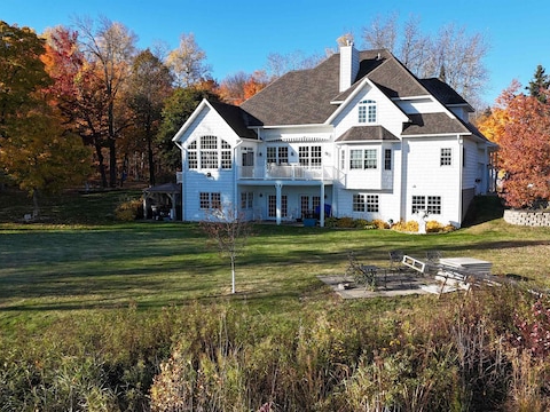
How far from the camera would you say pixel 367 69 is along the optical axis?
30.6 m

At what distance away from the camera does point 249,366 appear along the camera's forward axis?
5.73 metres

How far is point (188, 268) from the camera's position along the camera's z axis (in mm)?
14828

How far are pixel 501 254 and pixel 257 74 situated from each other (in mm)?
56727

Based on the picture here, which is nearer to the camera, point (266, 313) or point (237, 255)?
point (266, 313)

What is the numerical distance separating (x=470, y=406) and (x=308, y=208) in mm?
23593

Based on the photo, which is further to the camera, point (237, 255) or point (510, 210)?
point (510, 210)

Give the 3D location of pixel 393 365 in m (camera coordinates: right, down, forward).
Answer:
(1.45, 1.96, 5.52)

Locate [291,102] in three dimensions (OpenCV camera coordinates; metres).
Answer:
(1.13, -6.96, 30.51)

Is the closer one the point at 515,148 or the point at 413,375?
the point at 413,375

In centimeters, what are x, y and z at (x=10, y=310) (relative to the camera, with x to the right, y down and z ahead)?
(-589, 234, 1036)

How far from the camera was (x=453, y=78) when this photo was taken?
4666 centimetres

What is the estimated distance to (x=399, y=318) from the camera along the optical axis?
27.8 ft

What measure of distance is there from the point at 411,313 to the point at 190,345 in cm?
480

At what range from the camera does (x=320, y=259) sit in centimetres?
1631

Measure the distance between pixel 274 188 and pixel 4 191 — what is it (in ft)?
70.5

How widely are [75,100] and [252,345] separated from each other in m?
41.1

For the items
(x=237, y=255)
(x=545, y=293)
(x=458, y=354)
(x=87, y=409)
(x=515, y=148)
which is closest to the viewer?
(x=87, y=409)

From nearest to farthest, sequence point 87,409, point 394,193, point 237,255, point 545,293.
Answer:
point 87,409 < point 545,293 < point 237,255 < point 394,193

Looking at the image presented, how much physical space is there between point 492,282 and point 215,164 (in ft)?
71.5

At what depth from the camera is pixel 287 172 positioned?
92.4 ft

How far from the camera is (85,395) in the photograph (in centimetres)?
512

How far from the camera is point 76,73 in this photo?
44346 mm
